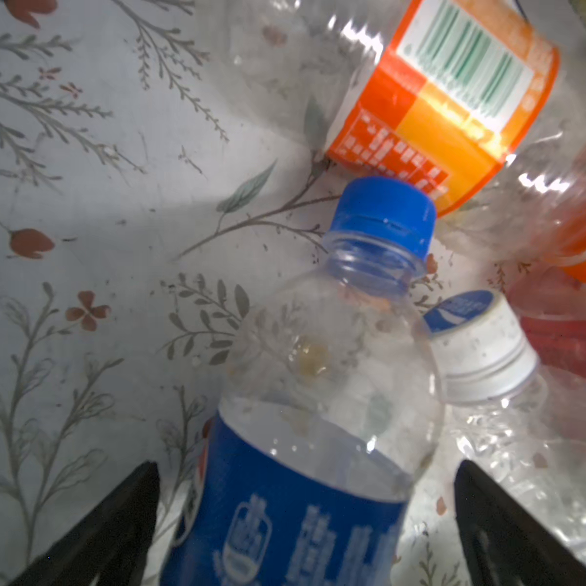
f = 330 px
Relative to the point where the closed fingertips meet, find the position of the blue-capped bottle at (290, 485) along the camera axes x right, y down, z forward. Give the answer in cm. (-0.2, -1.3, -2.5)
